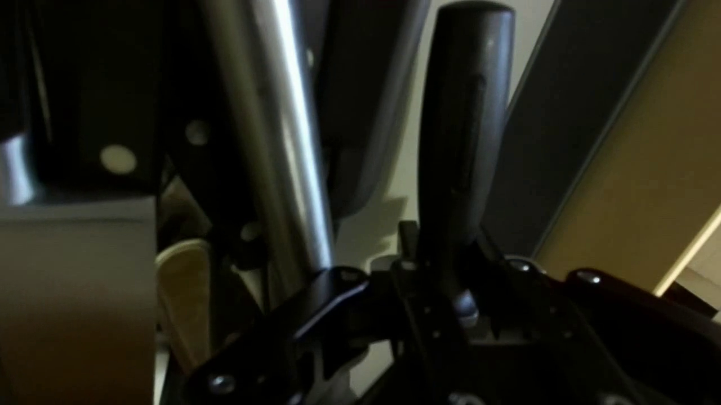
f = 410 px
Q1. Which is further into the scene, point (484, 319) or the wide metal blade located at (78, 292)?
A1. Point (484, 319)

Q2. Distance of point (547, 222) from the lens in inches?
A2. 7.7in

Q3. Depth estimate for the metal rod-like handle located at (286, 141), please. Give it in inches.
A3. 3.8in

